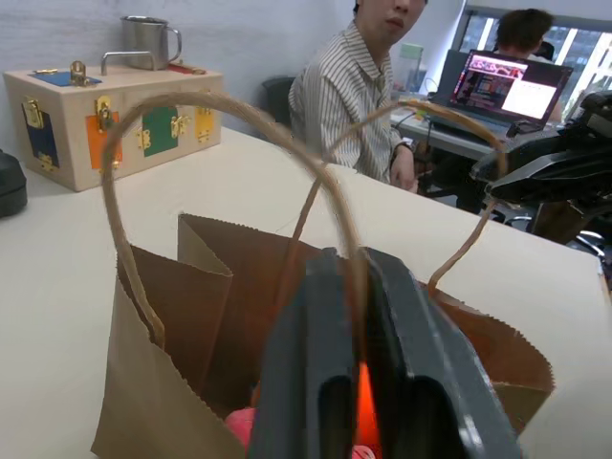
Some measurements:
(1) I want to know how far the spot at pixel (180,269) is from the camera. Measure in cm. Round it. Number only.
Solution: 19
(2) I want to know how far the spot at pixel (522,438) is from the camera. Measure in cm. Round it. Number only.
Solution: 30
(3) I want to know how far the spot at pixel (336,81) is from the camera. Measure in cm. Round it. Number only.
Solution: 101
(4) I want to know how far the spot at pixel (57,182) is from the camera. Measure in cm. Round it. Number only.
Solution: 59
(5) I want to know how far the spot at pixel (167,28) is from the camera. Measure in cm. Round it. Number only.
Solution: 72
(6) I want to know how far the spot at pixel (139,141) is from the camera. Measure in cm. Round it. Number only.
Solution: 64
